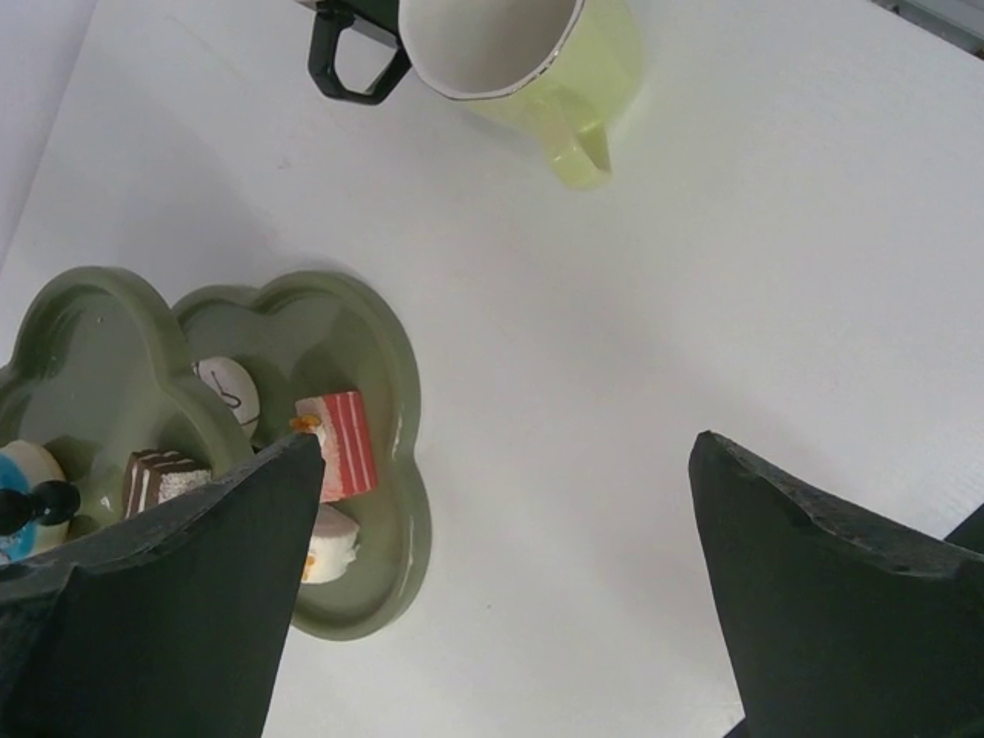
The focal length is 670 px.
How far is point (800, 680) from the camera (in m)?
0.09
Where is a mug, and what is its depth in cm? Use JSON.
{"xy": [532, 60], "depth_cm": 27.4}
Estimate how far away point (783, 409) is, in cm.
32.5
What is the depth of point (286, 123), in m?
0.46
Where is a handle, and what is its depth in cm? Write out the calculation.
Pixel: (563, 122)
Opposite edges: (547, 91), (599, 183)
Size in pixels = sqrt((599 - 547)^2 + (183 - 91)^2) = 106 px
Physical size ≈ 4.2 cm
Distance from the camera = focal length * physical size / size in pixels = 670 * 4.2 / 106 = 26.5 cm
